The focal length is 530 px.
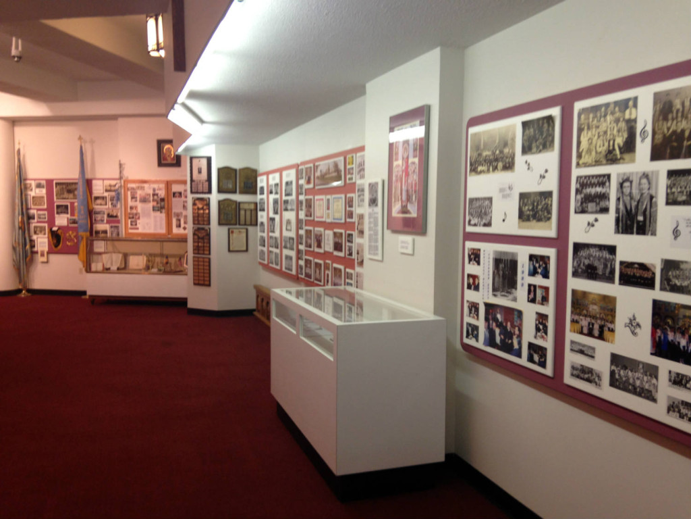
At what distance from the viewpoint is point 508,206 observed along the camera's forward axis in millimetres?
2918

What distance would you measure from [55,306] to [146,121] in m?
3.80

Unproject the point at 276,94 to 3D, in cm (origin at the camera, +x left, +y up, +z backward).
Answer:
(62, 148, -478)

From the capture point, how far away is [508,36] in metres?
2.98

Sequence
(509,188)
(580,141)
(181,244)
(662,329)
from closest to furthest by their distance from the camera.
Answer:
(662,329) < (580,141) < (509,188) < (181,244)

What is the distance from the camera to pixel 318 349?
3.31 m

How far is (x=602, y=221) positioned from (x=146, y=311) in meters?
8.42

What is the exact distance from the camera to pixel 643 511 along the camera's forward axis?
2217mm

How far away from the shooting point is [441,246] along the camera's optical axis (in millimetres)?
3398

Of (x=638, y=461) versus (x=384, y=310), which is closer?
(x=638, y=461)

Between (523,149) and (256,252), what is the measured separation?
6.66 meters

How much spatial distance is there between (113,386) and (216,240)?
378cm

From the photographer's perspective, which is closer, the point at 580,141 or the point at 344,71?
the point at 580,141

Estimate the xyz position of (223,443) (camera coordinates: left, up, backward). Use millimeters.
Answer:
(916, -1375, -3973)

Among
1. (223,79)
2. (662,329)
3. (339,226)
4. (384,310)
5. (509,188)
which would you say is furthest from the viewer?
(339,226)

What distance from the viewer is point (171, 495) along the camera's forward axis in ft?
10.7

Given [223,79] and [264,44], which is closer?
[264,44]

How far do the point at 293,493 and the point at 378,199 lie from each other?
7.00ft

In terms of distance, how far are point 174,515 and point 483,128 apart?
9.35 feet

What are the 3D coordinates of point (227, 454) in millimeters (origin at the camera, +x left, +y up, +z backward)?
(846, -1390, -3795)

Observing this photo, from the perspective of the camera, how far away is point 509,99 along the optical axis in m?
2.98

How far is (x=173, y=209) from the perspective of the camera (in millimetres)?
10219

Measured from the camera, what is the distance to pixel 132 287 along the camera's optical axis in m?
9.75
